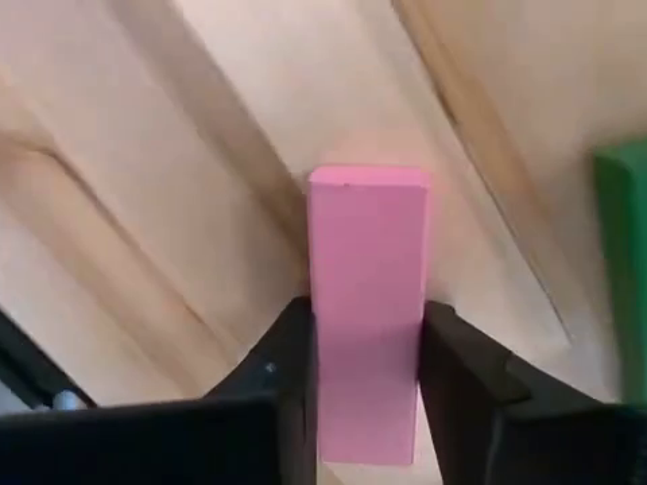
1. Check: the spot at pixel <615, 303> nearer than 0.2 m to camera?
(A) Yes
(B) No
A
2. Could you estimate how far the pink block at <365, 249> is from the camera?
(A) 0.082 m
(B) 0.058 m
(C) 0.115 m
A
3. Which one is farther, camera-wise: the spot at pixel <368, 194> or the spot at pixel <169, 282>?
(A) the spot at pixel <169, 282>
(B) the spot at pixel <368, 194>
A
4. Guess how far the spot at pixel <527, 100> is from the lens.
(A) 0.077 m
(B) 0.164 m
A
